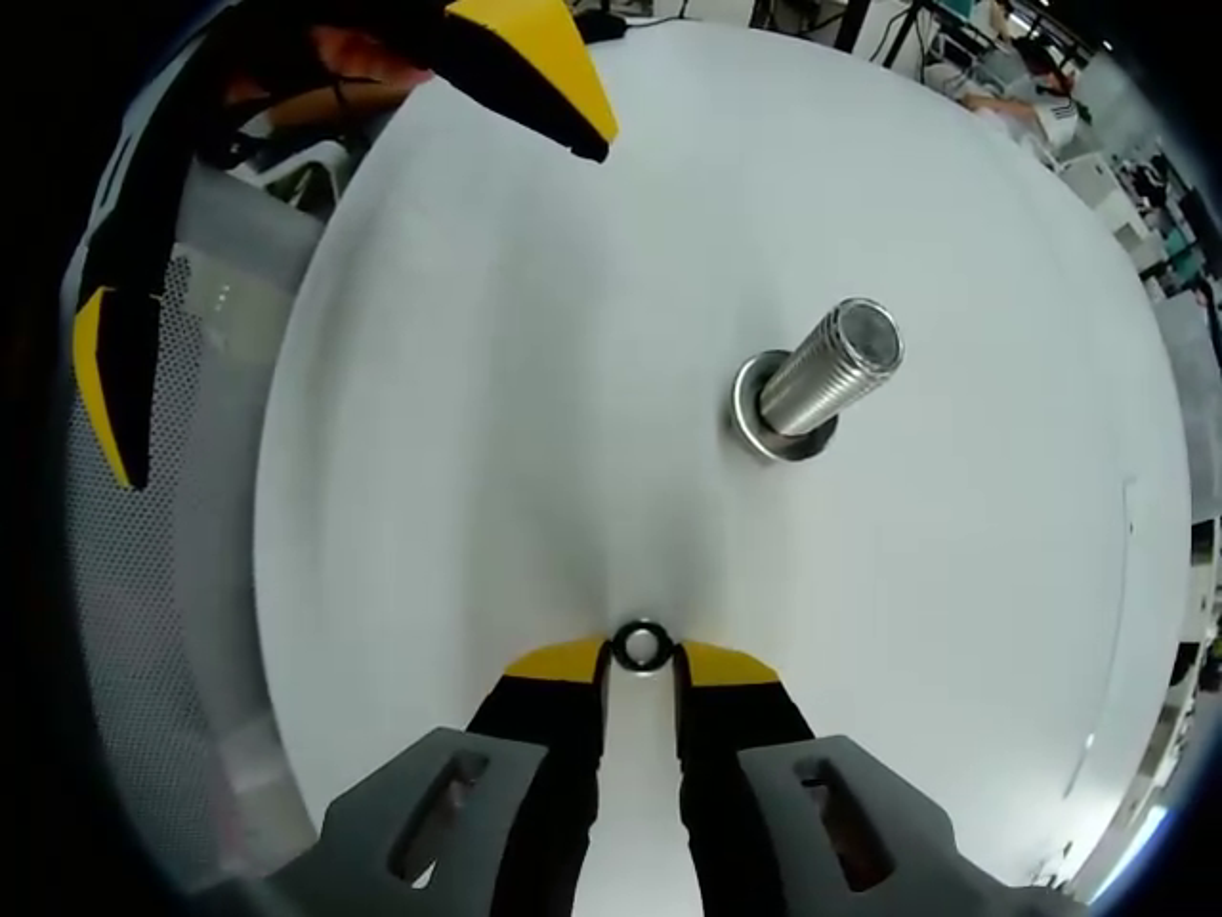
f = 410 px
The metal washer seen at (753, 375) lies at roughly 11.9 cm from the camera.
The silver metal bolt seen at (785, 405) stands 6.6 cm high.
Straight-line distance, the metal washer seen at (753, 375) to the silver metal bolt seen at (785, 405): 2.1 cm.
